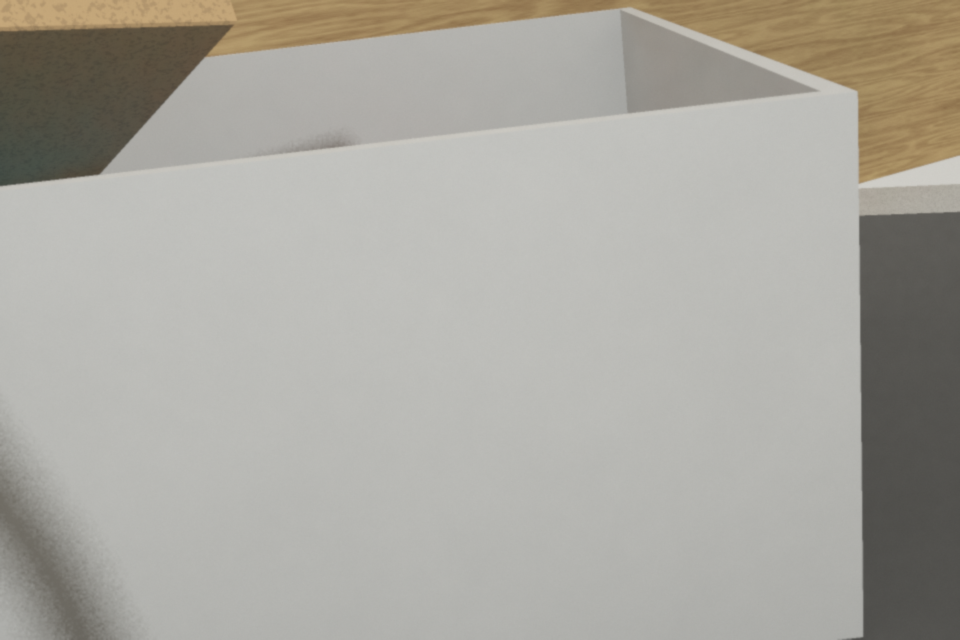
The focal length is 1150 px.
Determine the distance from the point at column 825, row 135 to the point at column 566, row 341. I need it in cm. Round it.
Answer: 6cm
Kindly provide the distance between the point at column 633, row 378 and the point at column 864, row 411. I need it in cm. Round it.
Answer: 16cm
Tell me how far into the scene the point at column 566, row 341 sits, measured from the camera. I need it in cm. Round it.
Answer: 23cm
